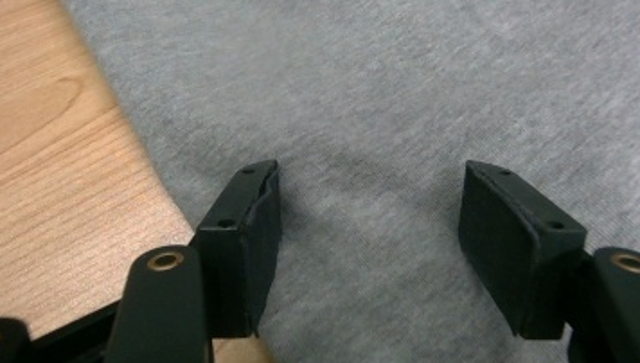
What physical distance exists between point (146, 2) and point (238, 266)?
105mm

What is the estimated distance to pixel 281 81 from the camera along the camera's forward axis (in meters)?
0.115

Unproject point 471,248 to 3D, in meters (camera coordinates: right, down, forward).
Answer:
(0.035, 0.016, 0.089)

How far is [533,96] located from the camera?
0.115m

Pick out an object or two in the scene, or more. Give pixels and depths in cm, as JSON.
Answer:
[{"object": "grey cloth", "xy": [401, 61], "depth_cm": 11.9}, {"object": "table", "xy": [24, 115], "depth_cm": 12.5}]

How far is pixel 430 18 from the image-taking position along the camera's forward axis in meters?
0.129

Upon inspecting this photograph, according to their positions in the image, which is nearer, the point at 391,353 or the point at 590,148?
the point at 391,353

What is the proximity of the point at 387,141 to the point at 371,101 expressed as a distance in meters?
0.014

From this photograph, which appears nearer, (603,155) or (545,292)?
(545,292)

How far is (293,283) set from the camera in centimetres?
9.0

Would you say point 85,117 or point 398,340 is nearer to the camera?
point 398,340

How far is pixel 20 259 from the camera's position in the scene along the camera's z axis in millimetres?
108

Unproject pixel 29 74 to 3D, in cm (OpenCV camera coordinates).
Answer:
(-9.7, -3.6, 13.1)

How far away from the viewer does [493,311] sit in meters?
0.087

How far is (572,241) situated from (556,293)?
1.0 cm

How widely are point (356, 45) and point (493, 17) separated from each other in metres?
0.051

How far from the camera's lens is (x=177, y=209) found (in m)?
0.106

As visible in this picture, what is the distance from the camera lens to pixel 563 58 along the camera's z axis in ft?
0.404
